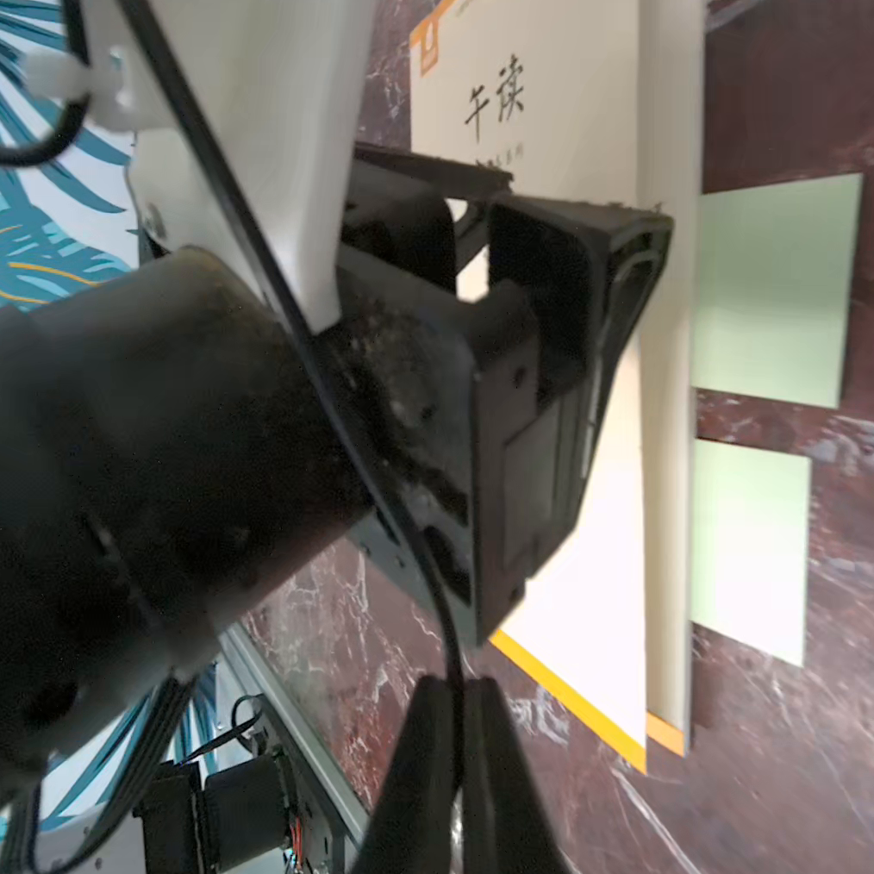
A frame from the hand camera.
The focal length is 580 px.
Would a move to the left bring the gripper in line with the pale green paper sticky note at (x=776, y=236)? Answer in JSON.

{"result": false}

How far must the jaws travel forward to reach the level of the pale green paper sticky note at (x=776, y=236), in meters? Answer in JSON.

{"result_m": 0.089}

